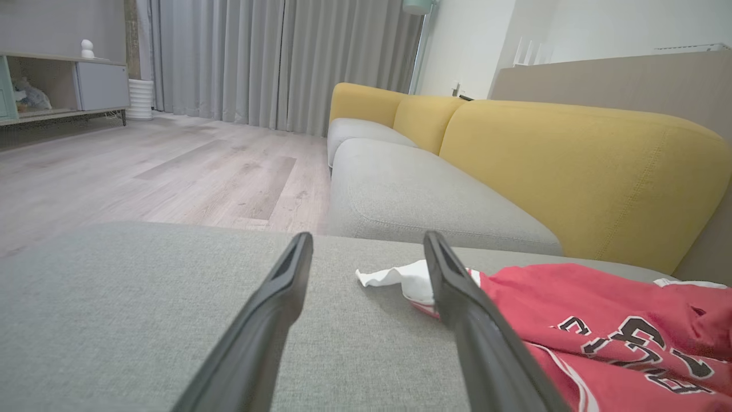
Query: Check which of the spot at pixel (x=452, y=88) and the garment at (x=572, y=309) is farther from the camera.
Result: The spot at pixel (x=452, y=88)
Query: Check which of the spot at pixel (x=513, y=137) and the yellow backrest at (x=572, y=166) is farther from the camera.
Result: The spot at pixel (x=513, y=137)
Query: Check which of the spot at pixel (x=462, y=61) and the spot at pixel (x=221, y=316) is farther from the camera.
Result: The spot at pixel (x=462, y=61)
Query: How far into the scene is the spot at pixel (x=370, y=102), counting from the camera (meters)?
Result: Roughly 2.68 metres
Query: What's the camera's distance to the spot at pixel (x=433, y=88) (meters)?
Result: Roughly 2.67 metres
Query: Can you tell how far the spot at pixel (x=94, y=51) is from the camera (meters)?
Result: Roughly 2.16 metres
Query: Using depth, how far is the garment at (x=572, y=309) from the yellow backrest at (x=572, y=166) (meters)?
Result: Roughly 0.63 metres
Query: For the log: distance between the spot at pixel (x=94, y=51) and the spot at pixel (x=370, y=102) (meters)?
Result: Roughly 2.36 metres
